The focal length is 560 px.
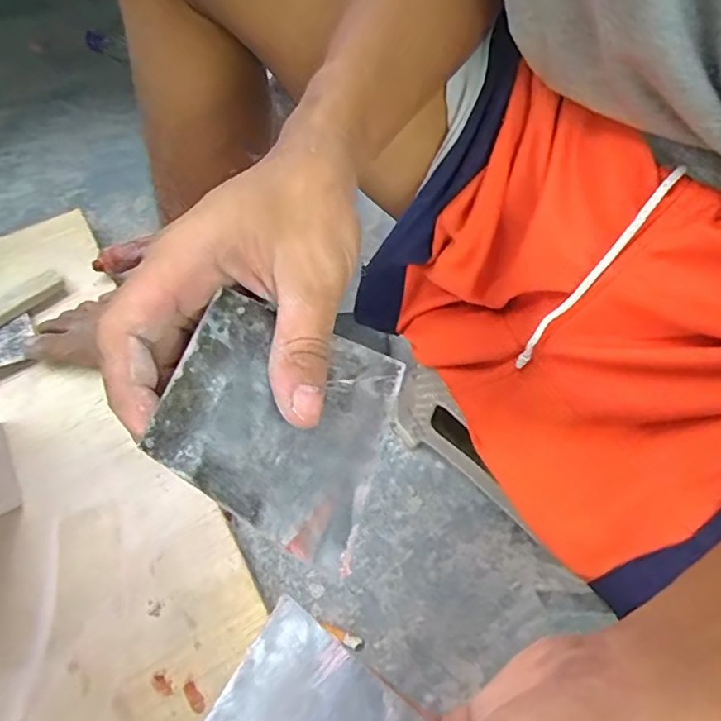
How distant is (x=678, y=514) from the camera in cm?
34.5

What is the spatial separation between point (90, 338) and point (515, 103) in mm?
501

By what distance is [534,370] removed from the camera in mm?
385

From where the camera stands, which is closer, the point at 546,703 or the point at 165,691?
the point at 546,703

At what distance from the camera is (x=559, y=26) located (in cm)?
27.7

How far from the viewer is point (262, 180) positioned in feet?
0.763

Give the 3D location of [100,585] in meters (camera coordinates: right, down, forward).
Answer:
(-0.237, 0.206, 0.508)

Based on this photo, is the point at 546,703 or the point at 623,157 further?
the point at 623,157

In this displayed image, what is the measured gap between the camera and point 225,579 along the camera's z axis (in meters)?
0.503

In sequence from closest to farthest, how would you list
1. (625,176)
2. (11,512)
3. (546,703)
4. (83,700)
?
(546,703), (625,176), (83,700), (11,512)

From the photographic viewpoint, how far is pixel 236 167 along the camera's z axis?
1.557 feet

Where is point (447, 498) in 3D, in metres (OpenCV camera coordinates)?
(0.091, 0.145, 0.583)

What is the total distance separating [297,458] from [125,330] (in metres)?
0.084

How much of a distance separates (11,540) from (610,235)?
572mm

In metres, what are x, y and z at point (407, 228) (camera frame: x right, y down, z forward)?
(0.034, -0.097, 0.410)

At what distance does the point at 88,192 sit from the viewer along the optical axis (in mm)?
853

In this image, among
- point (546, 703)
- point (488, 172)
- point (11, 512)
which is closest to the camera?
point (546, 703)

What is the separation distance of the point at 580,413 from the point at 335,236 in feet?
0.778

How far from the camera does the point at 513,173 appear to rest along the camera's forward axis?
0.362 m

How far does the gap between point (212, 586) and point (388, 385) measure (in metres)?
0.334

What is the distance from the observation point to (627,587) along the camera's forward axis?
414 millimetres

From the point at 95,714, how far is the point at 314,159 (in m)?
0.475

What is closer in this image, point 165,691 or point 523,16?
point 523,16
